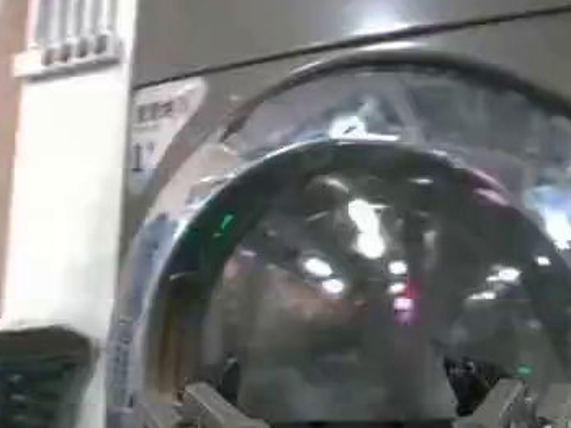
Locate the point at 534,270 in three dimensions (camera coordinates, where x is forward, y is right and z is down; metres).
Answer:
(0.411, 0.196, 0.044)

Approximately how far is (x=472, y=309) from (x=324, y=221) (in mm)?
162

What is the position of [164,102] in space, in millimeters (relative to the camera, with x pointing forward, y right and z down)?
(630, -135, -125)

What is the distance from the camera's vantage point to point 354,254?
20.19 inches

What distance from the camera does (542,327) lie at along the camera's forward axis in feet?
1.362

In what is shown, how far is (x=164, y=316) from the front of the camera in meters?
0.569

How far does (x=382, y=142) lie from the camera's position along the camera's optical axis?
0.460 metres

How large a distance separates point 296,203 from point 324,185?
0.036 m

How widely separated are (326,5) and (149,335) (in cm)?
37.0

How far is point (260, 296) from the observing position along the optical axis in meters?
0.566

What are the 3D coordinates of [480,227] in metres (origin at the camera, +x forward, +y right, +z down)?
(0.447, 0.164, 0.012)

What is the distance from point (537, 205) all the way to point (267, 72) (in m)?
0.290

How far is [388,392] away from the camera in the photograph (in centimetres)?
48.4

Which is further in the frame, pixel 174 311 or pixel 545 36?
pixel 174 311

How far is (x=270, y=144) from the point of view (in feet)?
1.687

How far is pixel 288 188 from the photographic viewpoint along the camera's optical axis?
53.8 centimetres

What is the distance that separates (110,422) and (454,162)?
17.50 inches

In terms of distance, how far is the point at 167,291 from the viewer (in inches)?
22.23

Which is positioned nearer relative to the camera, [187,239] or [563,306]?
[563,306]

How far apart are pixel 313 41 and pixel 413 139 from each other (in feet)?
0.491

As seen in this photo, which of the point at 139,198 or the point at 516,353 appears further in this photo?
the point at 139,198
